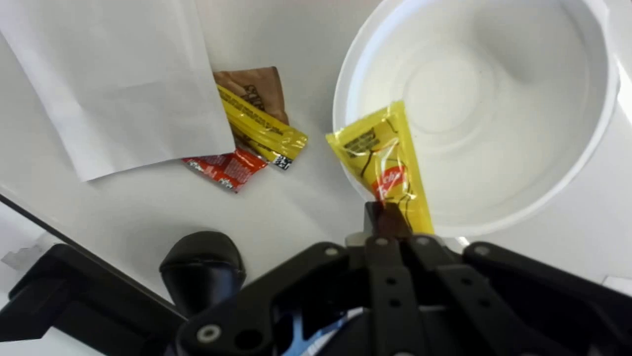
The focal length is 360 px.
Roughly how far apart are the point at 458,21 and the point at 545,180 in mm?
116

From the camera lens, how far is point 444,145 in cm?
25.8

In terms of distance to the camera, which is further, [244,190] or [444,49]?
[244,190]

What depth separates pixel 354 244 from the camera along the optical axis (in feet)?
0.469

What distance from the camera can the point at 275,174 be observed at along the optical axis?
26.1 centimetres

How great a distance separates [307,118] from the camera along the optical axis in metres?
0.246

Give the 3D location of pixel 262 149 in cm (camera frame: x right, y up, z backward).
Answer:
(-3.6, 2.0, -23.8)

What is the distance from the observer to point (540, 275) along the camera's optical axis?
10.7 centimetres

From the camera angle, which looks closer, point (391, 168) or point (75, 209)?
point (391, 168)

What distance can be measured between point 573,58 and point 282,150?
0.630ft

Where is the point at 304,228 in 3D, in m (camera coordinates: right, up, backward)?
(-0.010, -0.038, -0.280)

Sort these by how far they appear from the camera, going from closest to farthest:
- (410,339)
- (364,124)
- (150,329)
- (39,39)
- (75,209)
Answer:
(410,339)
(364,124)
(39,39)
(75,209)
(150,329)

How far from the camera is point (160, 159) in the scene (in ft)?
0.795

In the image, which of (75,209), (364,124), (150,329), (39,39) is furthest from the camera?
(150,329)

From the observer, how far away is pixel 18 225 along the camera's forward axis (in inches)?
10.43

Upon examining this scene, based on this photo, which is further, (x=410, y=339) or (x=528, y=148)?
(x=528, y=148)

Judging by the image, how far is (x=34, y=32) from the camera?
0.216m

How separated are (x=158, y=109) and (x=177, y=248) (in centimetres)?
9.6

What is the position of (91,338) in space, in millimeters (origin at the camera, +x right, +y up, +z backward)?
(-178, -126, -286)

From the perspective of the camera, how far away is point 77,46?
0.219 m

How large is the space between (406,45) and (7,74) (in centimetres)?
25.1

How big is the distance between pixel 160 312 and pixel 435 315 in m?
0.259

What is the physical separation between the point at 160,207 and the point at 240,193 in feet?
0.197
